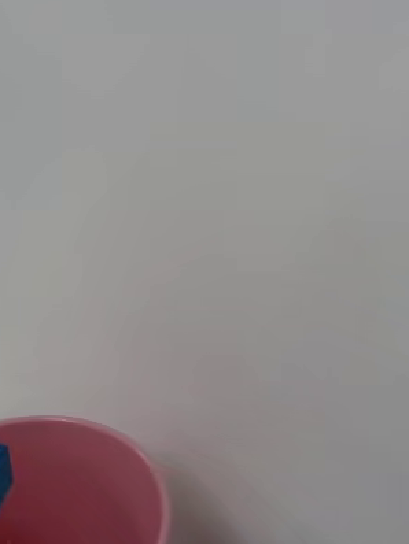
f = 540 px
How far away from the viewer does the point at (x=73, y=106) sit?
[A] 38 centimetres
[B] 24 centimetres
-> A
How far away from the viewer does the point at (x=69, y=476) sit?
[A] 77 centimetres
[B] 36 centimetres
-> B
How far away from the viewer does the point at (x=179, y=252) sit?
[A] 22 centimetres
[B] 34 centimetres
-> B
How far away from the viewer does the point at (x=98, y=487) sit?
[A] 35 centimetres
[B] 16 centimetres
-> A
